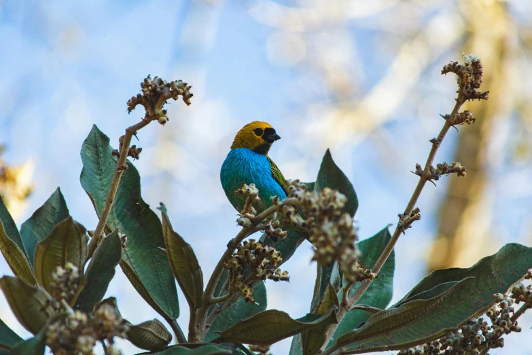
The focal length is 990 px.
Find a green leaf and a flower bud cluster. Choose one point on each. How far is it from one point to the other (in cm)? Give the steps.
Green leaf: pixel (130, 224), depth ≈ 69.6 cm
Flower bud cluster: pixel (474, 332), depth ≈ 64.1 cm
Gap in the image plane ≈ 24.0 cm
Depth gap = 69.6 - 64.1 = 5.5 cm
Distance = √(gap in the image plane² + depth gap²) = √(24.0² + 5.5²) = 24.6 cm
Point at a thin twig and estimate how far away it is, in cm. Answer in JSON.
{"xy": [397, 232], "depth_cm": 63.4}
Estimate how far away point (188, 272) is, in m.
0.644
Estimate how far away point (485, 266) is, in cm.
66.5
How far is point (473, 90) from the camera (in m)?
0.648
